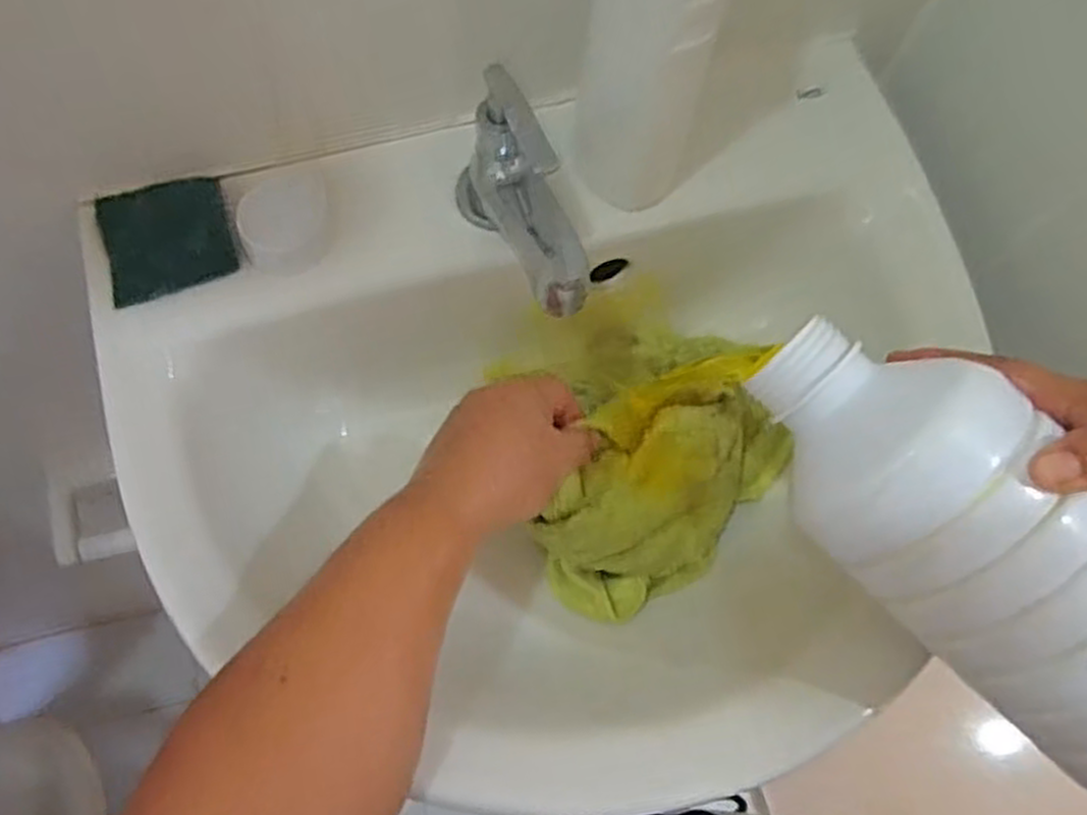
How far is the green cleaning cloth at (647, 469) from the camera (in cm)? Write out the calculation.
Endpoints: (776, 347), (567, 608)
Actual size ≈ 19.2 cm
Size in pixels = √((776 − 567)² + (608 − 347)²) = 334 px
Focal length ≈ 800 px
Depth = focal length × actual size / size in pixels = 800 × 19.2 / 334 = 46.0 cm
